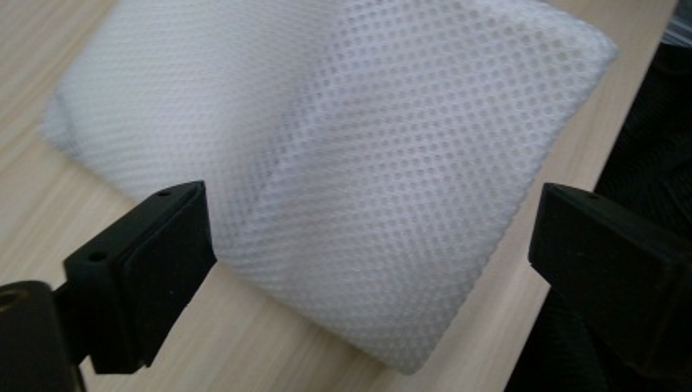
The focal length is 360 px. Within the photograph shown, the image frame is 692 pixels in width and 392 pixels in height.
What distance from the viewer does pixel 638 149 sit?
0.626 ft

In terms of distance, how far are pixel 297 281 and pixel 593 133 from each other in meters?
0.17

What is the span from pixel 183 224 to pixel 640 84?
0.25m

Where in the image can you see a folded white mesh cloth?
[351, 164]

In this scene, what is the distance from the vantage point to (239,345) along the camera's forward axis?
15.3 cm

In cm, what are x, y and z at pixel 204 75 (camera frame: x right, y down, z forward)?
(-7.2, -6.1, 17.8)

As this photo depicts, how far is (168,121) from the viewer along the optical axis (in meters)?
0.17

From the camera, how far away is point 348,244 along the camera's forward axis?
14.5cm

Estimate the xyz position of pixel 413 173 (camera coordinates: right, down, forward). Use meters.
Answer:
(0.028, -0.009, 0.145)

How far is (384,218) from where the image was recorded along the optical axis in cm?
14.4

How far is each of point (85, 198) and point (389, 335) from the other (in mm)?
154

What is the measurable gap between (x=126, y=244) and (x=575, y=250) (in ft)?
0.31

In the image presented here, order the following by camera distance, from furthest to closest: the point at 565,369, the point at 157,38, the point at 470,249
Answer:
the point at 157,38, the point at 565,369, the point at 470,249

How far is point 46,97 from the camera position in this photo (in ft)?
0.59

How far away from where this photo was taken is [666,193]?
0.630ft

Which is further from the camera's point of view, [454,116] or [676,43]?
[676,43]

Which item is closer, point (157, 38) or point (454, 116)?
point (454, 116)

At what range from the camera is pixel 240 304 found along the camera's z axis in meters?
0.16
